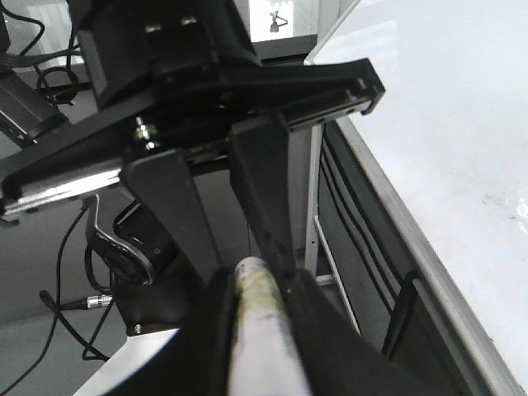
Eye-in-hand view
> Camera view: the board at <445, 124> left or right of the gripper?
right
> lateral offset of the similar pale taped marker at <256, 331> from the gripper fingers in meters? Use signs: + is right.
-0.003
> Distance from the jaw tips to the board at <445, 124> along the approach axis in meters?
0.341
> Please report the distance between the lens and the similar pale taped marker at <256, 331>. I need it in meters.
0.076
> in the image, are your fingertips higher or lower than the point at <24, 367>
higher
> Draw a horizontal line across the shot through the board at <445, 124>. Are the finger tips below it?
yes
